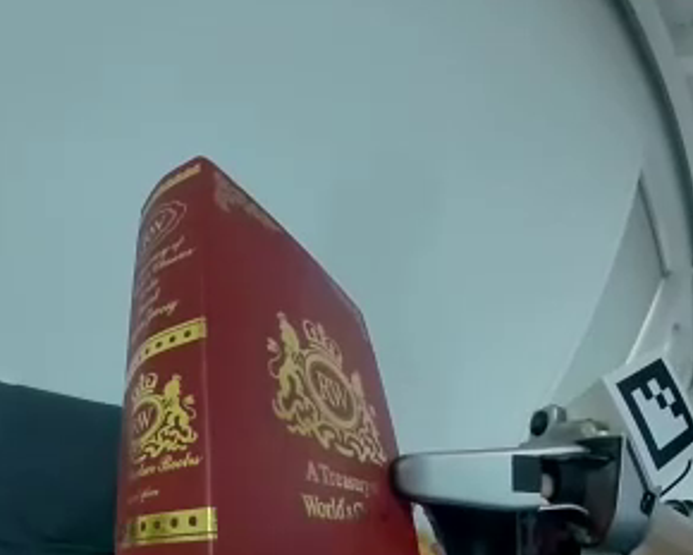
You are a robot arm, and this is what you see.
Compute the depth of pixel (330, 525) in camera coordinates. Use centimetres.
Its depth is about 11.1 cm.
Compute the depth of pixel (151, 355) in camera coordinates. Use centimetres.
Its depth is about 10.2 cm.
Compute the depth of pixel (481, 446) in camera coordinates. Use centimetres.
Its depth is about 125.1 cm.
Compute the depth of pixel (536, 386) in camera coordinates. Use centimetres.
Its depth is about 135.7 cm.
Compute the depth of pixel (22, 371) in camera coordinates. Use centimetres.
Its depth is about 45.6 cm.
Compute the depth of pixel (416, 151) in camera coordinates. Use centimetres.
Its depth is about 86.8 cm.
